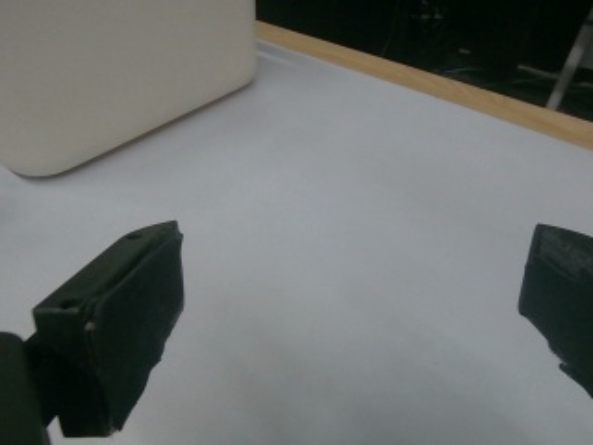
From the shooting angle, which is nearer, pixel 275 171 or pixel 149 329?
pixel 149 329

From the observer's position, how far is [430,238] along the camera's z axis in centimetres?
25.7

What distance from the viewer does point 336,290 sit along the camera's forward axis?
0.748 ft

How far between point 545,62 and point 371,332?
205.9 cm

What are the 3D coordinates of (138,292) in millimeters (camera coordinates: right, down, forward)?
(-29, 13, 74)

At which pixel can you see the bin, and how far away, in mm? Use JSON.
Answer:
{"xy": [88, 76], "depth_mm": 276}

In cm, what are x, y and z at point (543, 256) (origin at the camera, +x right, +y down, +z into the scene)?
(5.1, 0.7, 8.1)

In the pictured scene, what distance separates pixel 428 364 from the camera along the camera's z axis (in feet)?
0.638

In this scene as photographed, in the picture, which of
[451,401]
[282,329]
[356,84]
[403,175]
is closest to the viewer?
[451,401]

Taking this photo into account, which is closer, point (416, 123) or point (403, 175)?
point (403, 175)

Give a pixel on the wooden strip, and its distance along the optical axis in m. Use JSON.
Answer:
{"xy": [477, 97], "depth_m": 0.443}

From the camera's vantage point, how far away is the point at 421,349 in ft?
0.658

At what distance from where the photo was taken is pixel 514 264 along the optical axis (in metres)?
0.241

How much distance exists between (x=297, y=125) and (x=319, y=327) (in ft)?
0.675

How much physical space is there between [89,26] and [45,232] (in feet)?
0.442

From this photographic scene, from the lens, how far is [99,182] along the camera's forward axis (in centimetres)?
30.1

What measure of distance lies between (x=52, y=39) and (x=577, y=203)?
0.364 metres

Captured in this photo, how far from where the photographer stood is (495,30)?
161.9 cm

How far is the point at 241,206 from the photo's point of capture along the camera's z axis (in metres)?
0.280
